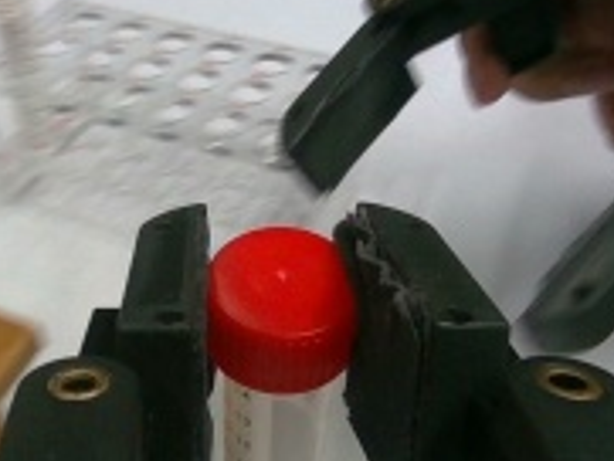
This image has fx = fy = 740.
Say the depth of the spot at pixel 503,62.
roughly 19.5 cm
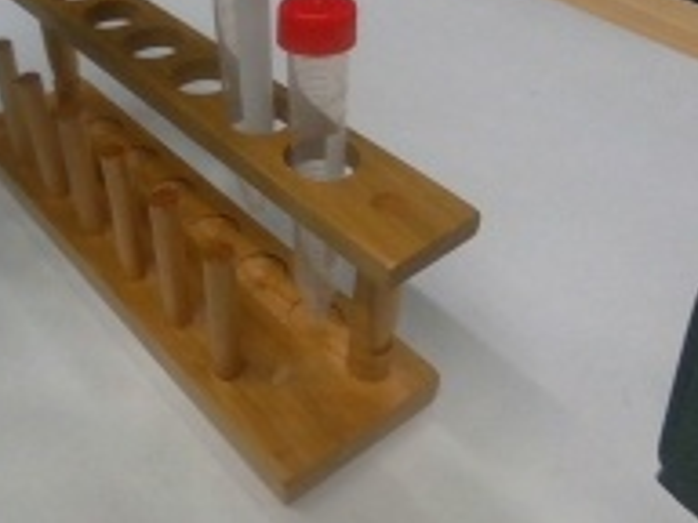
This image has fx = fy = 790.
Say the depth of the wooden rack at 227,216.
roughly 32.2 cm
